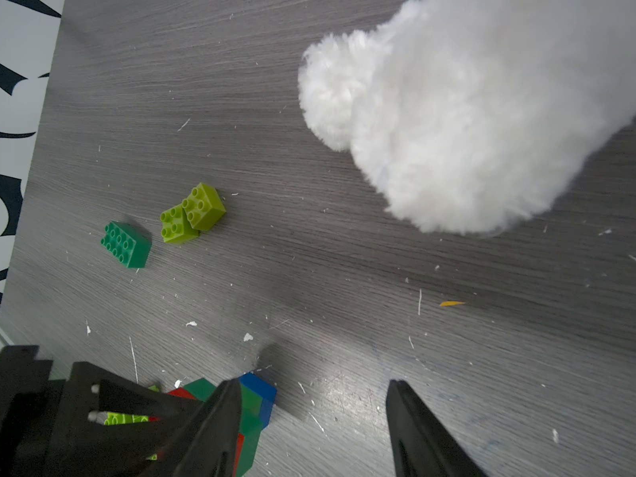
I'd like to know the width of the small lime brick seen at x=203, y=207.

Somewhere near 3.8 cm.

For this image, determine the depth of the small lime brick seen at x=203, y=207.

I'd say 25.8 cm.

